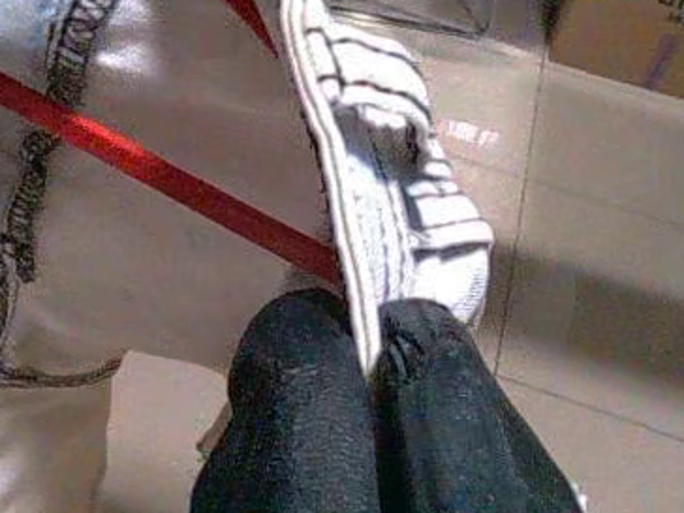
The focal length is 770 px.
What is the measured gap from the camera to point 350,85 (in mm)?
95

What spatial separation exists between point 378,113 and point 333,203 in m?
0.022

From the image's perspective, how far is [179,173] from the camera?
119mm

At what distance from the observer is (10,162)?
14.0cm

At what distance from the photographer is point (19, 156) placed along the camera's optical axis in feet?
0.456

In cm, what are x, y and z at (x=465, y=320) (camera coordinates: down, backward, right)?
(1.0, -11.7, 1.8)

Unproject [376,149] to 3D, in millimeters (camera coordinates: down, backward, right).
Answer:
(-14, -102, 4)

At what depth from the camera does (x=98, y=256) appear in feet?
0.479

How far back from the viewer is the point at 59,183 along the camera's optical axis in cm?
13.9

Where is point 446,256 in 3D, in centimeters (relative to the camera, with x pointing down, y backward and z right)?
(0.0, -11.3, 1.5)

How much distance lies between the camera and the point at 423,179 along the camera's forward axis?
0.108 m

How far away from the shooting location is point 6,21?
0.115 metres

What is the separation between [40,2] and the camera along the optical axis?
11.2 centimetres
